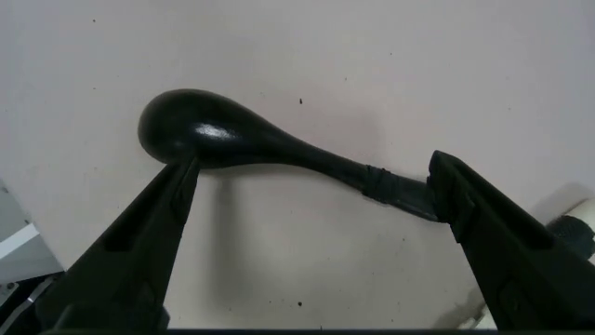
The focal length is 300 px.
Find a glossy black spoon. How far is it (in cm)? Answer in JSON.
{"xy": [195, 122], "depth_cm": 13.1}
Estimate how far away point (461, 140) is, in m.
0.18
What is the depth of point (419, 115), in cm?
17.5
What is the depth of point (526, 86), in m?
0.19
